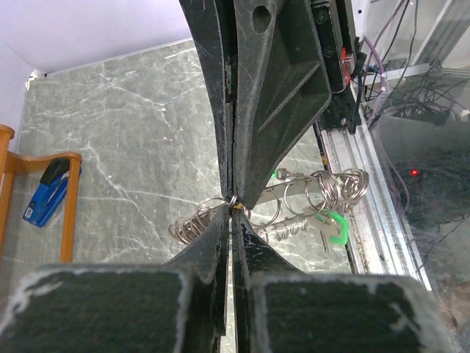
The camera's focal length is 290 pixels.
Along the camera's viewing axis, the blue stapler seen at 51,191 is 23.8 inches out.
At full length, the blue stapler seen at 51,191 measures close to 6.0 inches.
